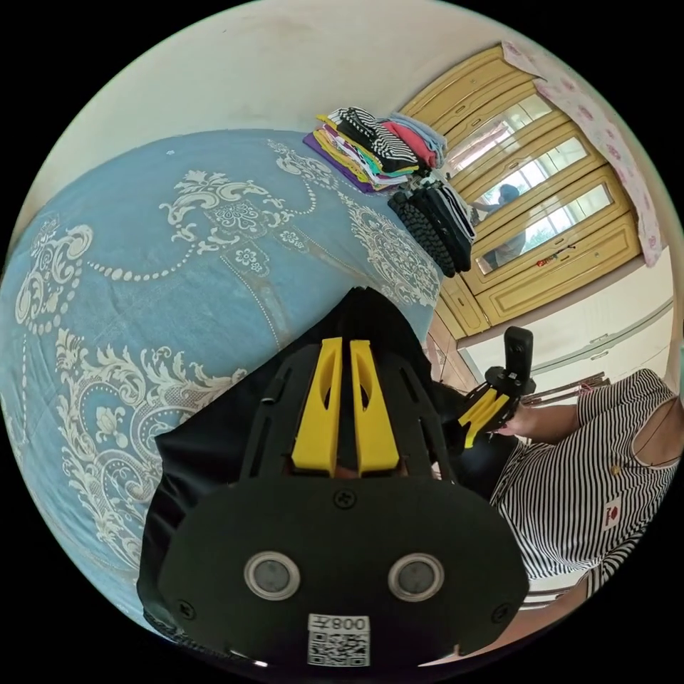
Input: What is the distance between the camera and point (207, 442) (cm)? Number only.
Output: 18.1
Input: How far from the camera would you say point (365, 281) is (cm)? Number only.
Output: 47.2
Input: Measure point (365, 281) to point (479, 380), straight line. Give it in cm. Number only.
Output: 219.3
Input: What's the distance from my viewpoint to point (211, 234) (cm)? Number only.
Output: 28.7
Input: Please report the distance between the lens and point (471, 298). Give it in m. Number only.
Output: 1.557
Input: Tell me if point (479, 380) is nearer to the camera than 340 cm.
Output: yes
